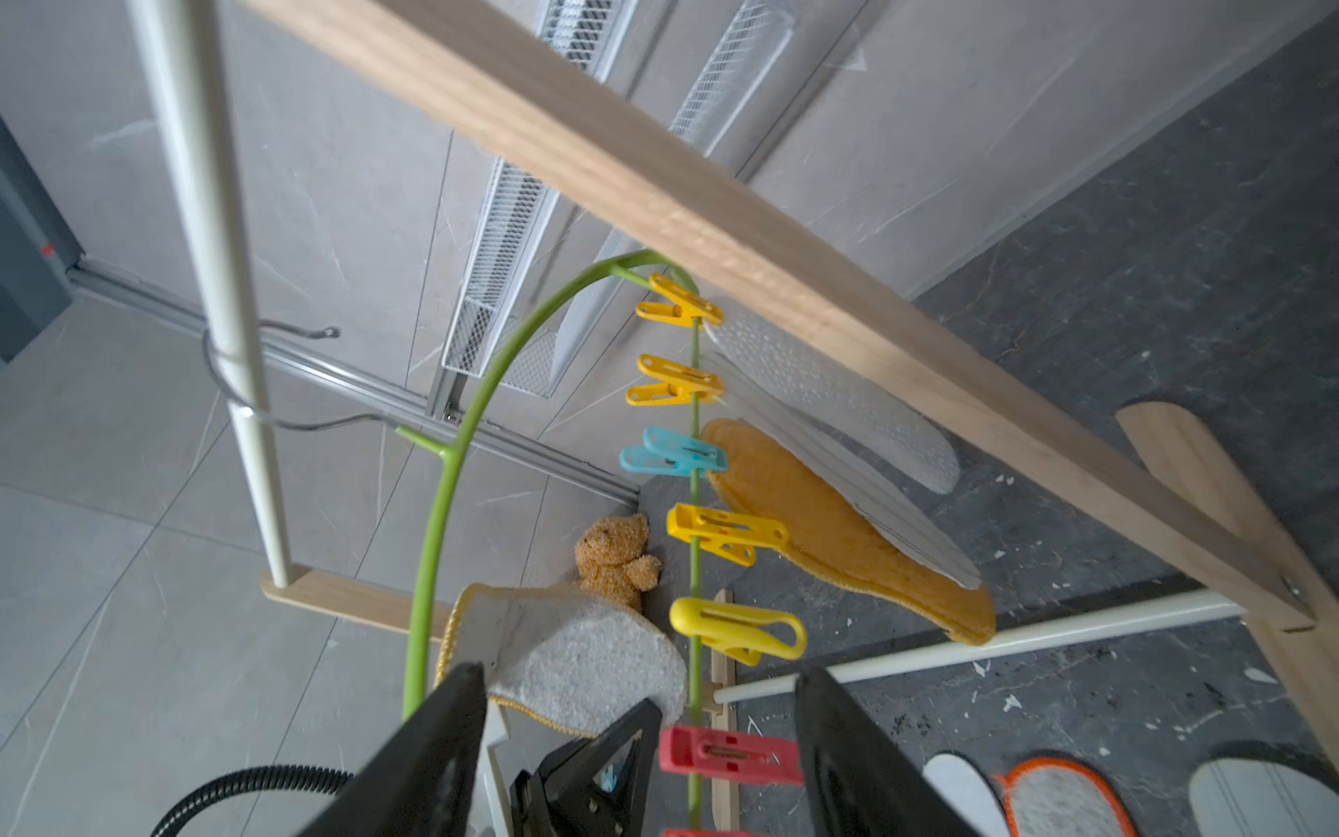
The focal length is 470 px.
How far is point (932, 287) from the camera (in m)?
0.48
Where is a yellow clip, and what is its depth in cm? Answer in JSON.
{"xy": [727, 533], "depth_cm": 21.3}
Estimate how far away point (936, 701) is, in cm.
34.1
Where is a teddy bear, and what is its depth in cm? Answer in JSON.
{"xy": [621, 573], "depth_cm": 77.0}
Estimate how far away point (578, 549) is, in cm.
81.8
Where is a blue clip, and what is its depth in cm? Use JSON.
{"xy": [671, 455], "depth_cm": 22.5}
